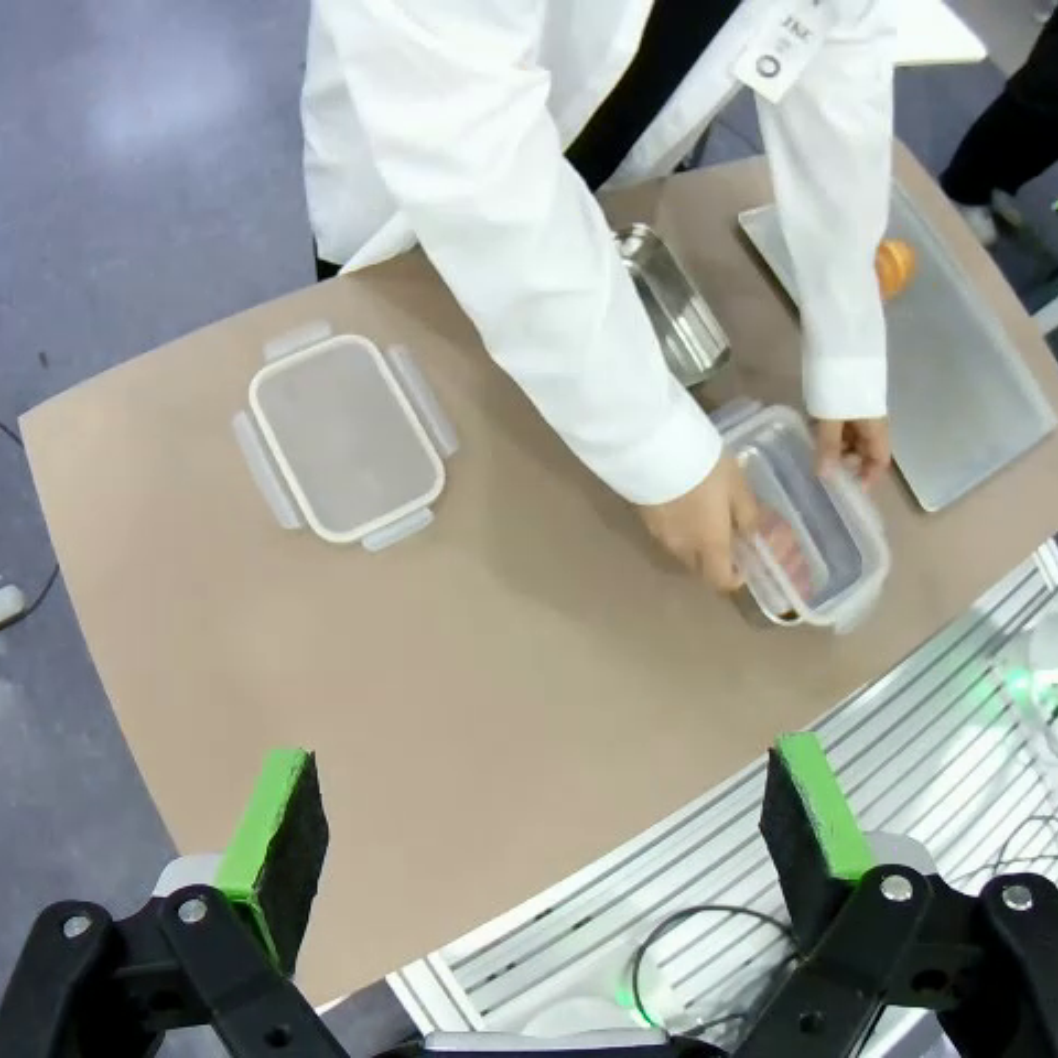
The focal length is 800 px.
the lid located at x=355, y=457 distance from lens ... 696mm
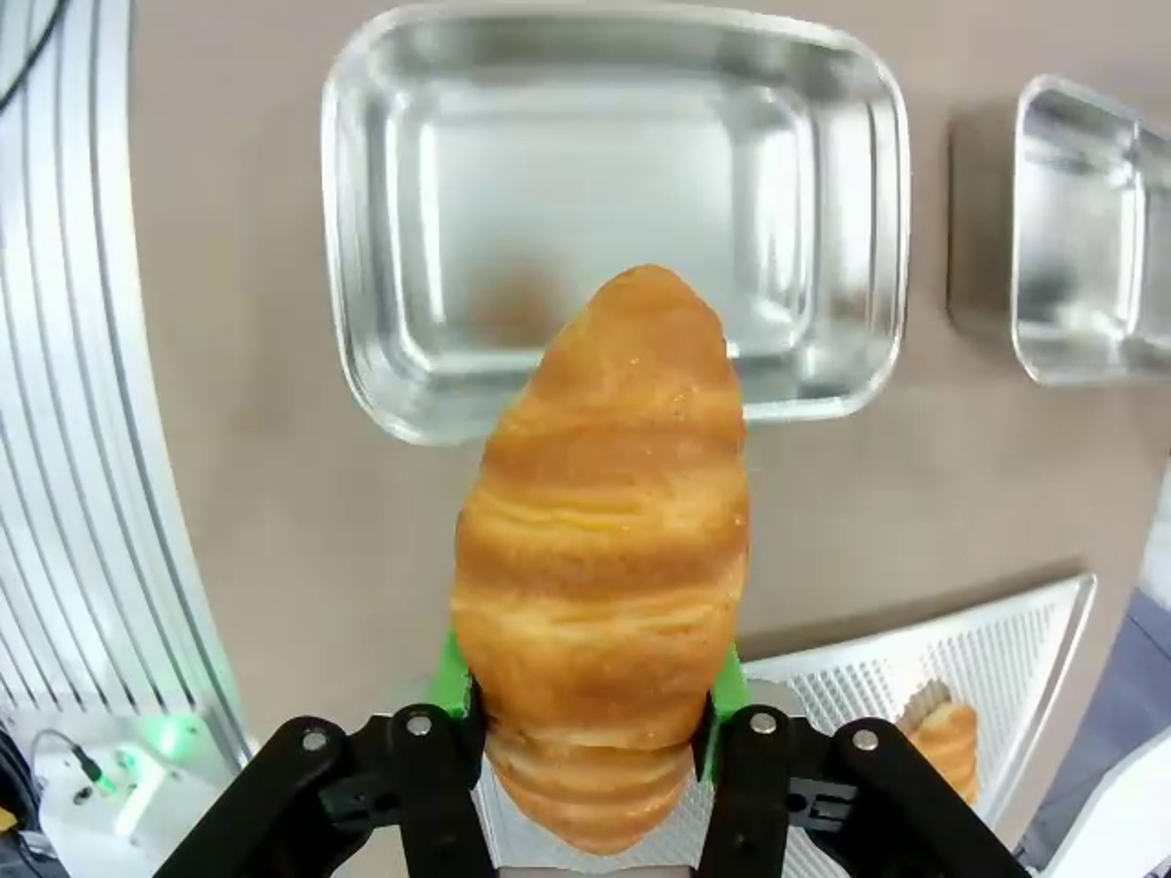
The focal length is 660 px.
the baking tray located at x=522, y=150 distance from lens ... 221mm
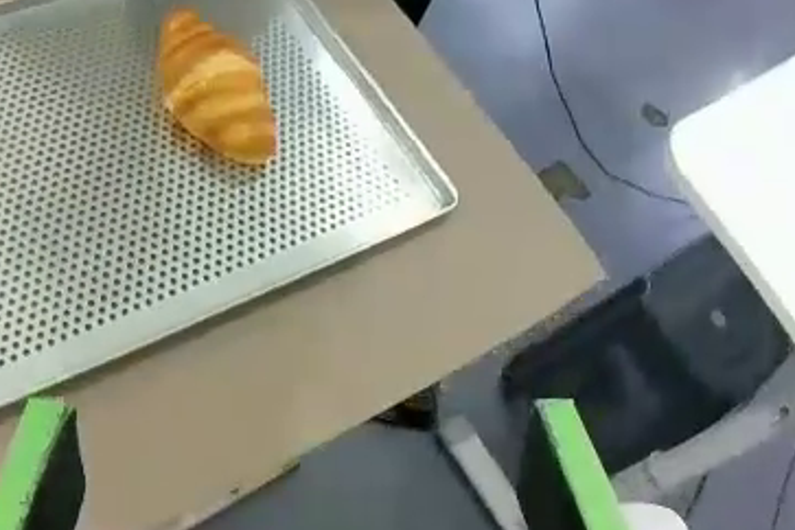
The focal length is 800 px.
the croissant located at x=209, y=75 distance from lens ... 535mm
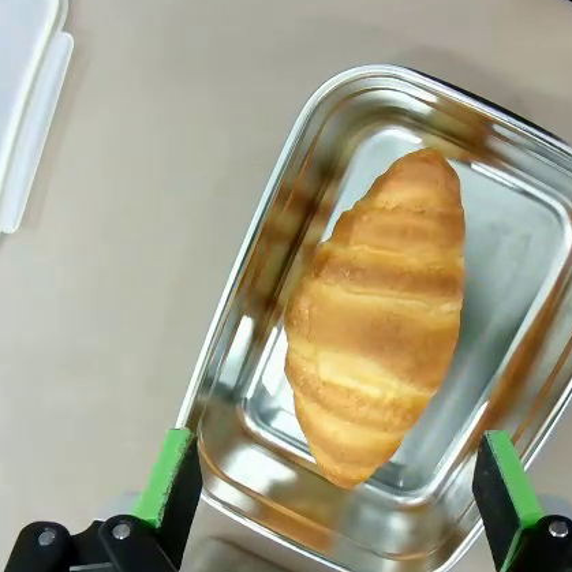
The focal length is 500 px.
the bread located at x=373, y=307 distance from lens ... 175mm
